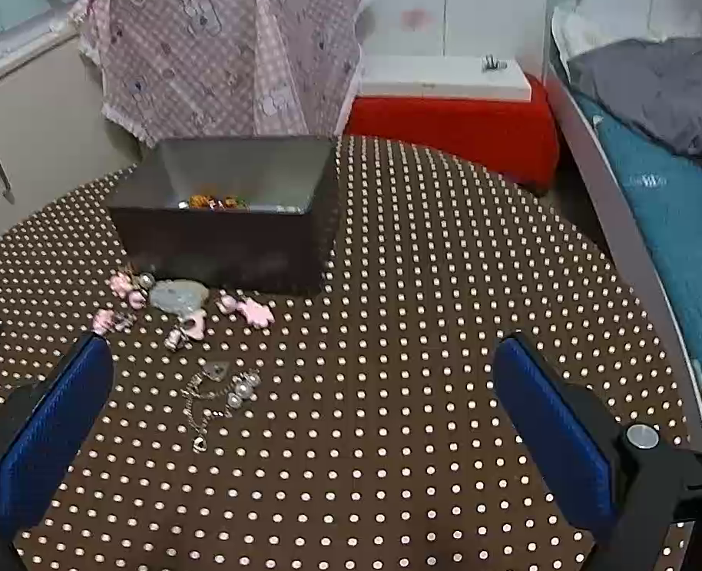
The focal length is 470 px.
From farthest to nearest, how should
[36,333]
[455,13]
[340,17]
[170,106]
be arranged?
[455,13] > [340,17] > [170,106] > [36,333]

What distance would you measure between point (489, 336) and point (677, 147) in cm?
100.1

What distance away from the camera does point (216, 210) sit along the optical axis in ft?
0.903

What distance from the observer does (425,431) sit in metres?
0.240

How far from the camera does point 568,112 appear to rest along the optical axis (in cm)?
126.9

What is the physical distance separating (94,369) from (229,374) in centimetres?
17.7

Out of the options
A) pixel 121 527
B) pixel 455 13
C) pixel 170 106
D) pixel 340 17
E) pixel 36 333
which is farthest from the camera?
pixel 455 13

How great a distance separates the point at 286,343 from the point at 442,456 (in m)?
0.116

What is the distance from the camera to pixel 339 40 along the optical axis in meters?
1.269

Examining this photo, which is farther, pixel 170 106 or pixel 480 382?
pixel 170 106

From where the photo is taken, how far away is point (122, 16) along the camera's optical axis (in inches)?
35.36

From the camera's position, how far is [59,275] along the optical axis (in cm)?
33.4

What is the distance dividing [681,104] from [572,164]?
0.662 metres

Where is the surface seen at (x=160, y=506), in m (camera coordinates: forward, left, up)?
(0.210, 0.092, -0.117)

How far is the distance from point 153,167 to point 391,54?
147.0 cm

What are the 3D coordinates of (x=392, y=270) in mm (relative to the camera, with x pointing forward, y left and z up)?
(329, -29, 10)

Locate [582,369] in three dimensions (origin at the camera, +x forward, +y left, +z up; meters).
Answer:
(0.259, -0.139, -0.054)

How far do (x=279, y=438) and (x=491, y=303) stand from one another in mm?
157

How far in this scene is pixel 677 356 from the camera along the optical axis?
62.0cm

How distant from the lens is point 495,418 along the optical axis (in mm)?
243

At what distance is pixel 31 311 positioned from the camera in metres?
0.305

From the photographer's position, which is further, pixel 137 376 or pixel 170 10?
pixel 170 10

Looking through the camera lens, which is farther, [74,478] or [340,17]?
[340,17]
